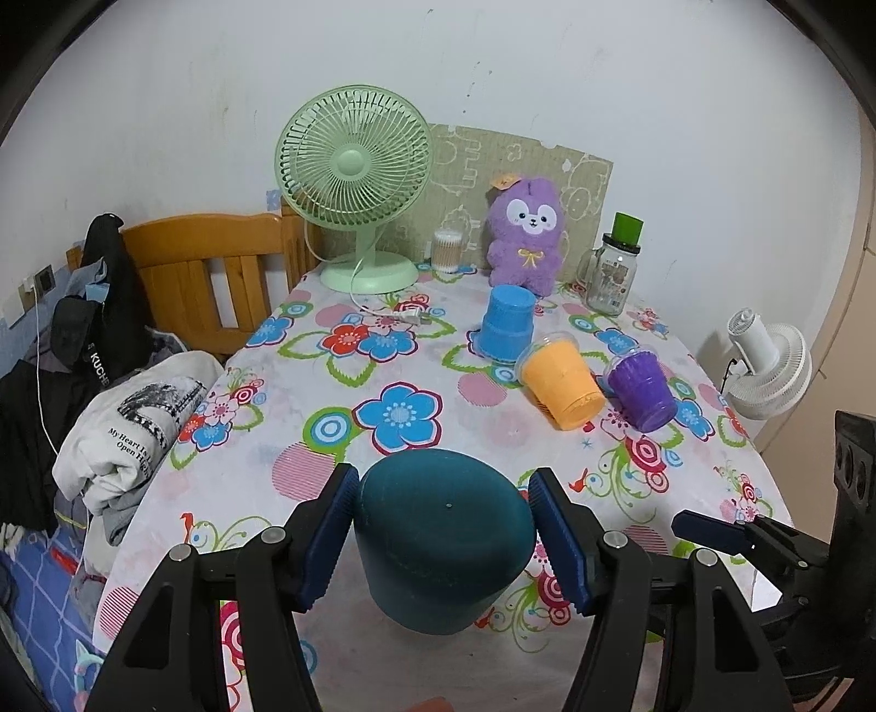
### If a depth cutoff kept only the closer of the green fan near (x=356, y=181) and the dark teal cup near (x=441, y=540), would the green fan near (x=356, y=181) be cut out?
yes

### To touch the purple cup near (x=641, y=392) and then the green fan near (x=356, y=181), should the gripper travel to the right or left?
left

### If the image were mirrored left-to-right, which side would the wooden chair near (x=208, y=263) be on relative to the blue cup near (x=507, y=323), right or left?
right

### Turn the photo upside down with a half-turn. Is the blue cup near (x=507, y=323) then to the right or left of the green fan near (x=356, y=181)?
left

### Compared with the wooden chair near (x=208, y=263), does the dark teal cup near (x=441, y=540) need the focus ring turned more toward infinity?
no

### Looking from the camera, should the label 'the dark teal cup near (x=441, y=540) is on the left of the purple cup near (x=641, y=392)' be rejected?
no

